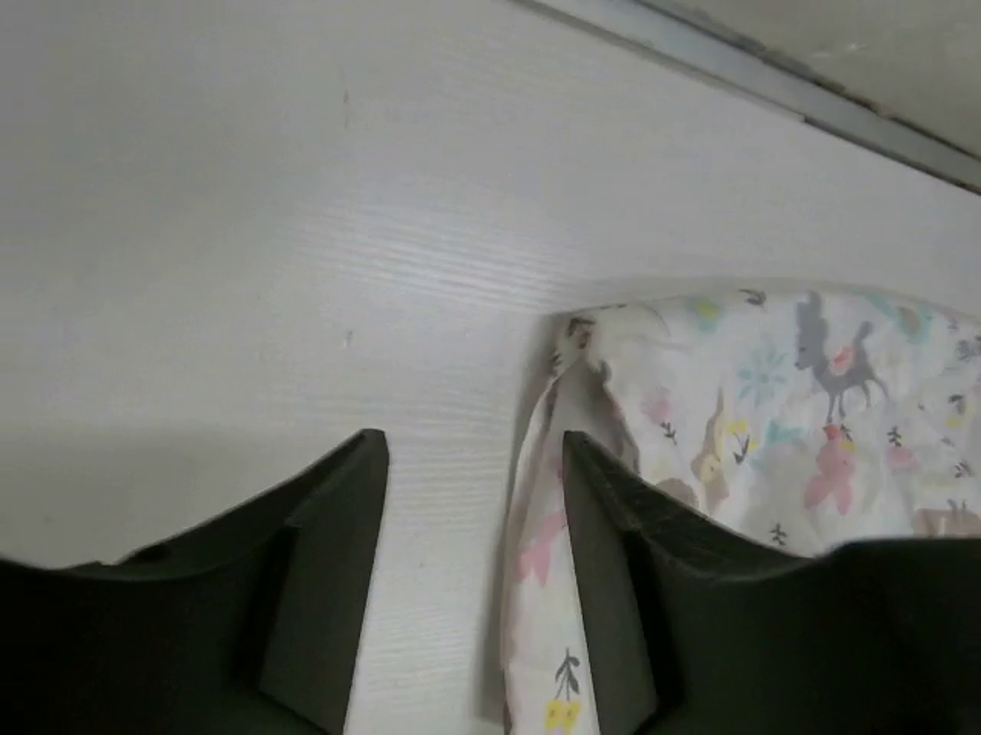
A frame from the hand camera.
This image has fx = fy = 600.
(1) Where's the printed cloth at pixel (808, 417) relative to the claw, left or right? Answer in a sentence.
Solution: Horizontally, the printed cloth is offset from the gripper to the right.
(2) how far ahead of the gripper tips is the printed cloth along its axis
Answer in a sentence.
Solution: Depth-wise, along the approach, the printed cloth lies in front of the fingers by 14.6 cm.
